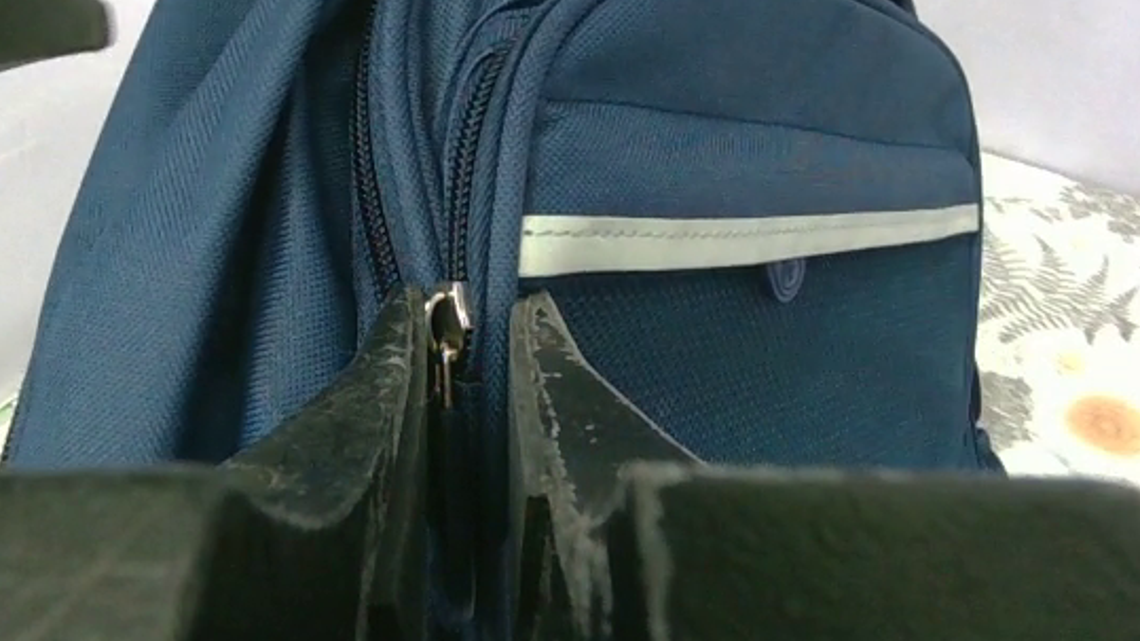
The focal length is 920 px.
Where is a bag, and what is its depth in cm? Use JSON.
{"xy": [538, 58], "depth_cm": 14.5}
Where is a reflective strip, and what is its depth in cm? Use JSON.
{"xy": [570, 242], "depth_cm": 14.0}
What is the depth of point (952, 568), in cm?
3.2
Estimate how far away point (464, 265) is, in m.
0.134
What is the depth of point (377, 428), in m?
0.087
